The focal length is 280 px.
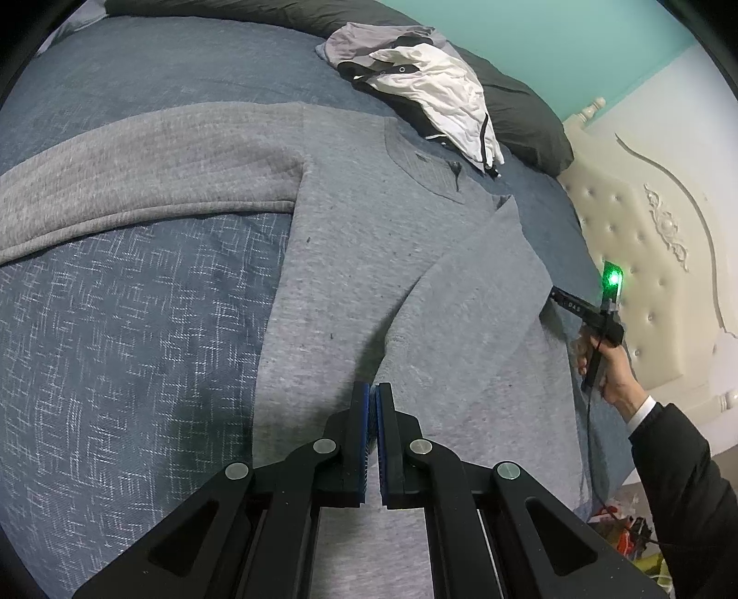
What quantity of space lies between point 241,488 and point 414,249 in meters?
0.28

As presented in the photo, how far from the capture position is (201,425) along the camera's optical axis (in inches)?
5.63

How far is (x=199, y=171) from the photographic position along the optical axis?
0.18 metres

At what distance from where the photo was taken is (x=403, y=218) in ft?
1.02

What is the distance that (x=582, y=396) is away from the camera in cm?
43.3

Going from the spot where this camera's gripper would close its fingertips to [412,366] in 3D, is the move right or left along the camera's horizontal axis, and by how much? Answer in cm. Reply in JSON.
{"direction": "right", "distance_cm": 3.1}

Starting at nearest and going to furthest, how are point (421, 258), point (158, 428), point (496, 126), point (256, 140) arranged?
point (158, 428) → point (256, 140) → point (421, 258) → point (496, 126)

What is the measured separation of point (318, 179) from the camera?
0.22m

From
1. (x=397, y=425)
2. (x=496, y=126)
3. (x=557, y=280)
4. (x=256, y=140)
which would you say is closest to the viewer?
(x=397, y=425)

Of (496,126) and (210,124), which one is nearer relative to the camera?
(210,124)

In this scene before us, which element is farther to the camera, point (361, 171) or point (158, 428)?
point (361, 171)

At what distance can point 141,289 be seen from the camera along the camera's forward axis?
0.467ft

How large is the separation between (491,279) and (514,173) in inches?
25.78

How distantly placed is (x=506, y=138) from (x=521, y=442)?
39.18 inches

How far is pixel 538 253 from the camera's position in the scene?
57.6 cm

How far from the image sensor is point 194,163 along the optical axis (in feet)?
0.59

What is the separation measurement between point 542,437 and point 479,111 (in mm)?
671

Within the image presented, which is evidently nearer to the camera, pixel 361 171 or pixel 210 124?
pixel 210 124

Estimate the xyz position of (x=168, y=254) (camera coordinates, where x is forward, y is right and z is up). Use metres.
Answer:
(0.159, -0.144, 0.043)

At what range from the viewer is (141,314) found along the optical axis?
13.8 cm

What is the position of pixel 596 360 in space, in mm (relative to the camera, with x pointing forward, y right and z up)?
(354, 355, -73)

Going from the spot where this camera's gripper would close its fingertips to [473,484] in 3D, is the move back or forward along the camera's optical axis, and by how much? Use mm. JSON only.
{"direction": "back", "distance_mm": 64}

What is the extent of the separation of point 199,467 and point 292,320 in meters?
0.12

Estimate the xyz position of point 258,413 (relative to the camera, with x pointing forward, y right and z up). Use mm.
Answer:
(161, -73, -61)

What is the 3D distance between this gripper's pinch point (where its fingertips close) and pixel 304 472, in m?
0.07

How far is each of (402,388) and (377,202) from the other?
7.58 inches

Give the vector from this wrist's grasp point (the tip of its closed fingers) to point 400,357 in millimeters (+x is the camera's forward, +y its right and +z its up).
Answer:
(93, 20, 1)
